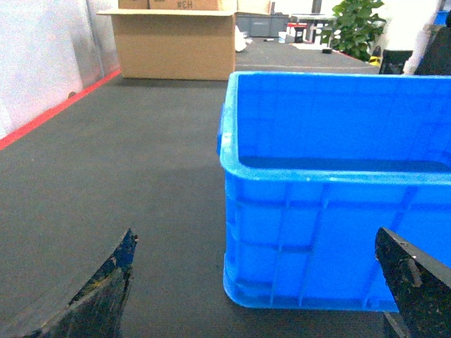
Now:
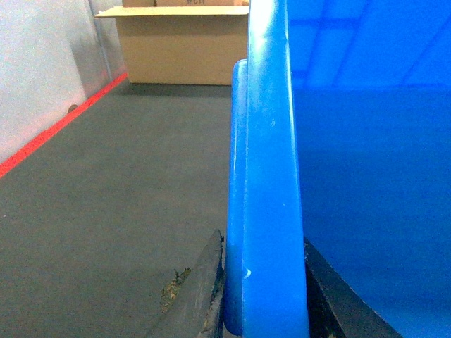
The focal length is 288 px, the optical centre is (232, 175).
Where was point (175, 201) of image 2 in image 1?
[180, 148]
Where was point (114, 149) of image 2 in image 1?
[119, 120]
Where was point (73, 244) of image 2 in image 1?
[98, 174]
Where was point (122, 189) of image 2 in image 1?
[132, 143]
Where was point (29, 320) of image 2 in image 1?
[74, 214]
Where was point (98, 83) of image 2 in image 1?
[93, 77]
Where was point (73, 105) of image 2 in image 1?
[72, 92]
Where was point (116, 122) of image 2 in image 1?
[116, 103]
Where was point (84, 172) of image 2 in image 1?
[95, 134]
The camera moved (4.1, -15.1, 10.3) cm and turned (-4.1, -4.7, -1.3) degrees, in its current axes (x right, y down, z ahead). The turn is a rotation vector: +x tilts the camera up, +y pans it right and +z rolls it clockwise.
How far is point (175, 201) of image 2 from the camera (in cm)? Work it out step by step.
Match in image 1: (180, 148)
Lens distortion: small
Without the rotation = (180, 148) rotated by (4.1, 4.7, 1.3) degrees = (205, 127)
Disparity in y = 127 - 201 = -74 px
Pixels from centre = 127 - 175 = -48 px
Depth = (focal length * move down - pixels from centre * move ahead) / disparity = (288 * (-15.1) - (-48) * 10.3) / (-74) = (-4348.8 - (-494.4)) / (-74) = -3854.4 / (-74) = 52.1 cm
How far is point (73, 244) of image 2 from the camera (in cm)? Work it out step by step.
Match in image 1: (98, 174)
Lens distortion: small
Without the rotation = (98, 174) rotated by (4.1, 4.7, 1.3) degrees = (126, 151)
Disparity in y = 151 - 244 = -93 px
Pixels from centre = 151 - 175 = -24 px
Depth = (focal length * move down - pixels from centre * move ahead) / disparity = (288 * (-15.1) - (-24) * 10.3) / (-93) = (-4348.8 - (-247.2)) / (-93) = -4101.6 / (-93) = 44.1 cm
